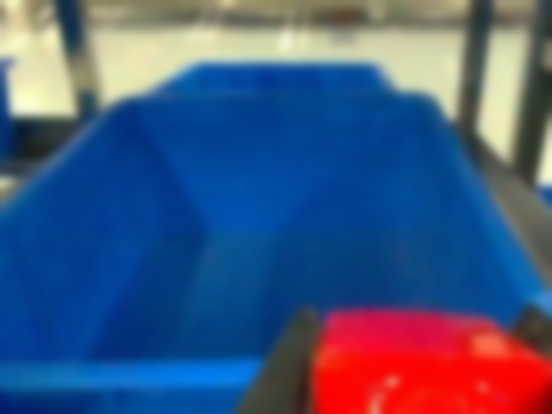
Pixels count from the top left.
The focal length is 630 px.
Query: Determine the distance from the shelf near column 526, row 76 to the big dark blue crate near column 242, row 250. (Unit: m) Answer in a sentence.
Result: The actual distance between the shelf near column 526, row 76 and the big dark blue crate near column 242, row 250 is close to 0.595 m.
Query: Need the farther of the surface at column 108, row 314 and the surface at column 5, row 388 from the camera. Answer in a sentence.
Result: Between the surface at column 5, row 388 and the surface at column 108, row 314, the one that lies farther from the camera is the surface at column 108, row 314.
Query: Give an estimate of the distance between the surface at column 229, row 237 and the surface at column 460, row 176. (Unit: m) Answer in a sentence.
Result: The surface at column 229, row 237 and the surface at column 460, row 176 sit about 0.326 m from each other.
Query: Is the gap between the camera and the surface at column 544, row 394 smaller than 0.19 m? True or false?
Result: true
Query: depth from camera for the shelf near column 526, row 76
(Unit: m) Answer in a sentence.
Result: The shelf near column 526, row 76 lies at roughly 0.989 m from the camera.
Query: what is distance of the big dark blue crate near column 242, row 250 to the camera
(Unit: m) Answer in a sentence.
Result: The z-distance from the camera to the big dark blue crate near column 242, row 250 is 0.696 m.
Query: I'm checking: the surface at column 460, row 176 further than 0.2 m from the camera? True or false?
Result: true
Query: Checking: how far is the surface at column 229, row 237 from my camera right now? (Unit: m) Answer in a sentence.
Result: The distance between the camera and the surface at column 229, row 237 comes out to 0.721 m.
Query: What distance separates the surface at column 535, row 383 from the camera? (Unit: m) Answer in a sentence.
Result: Relative to the camera, the surface at column 535, row 383 sits at a depth of 0.077 m.
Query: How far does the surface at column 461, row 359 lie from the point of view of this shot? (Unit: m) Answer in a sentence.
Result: Measured from the camera, the surface at column 461, row 359 is 0.077 m away.
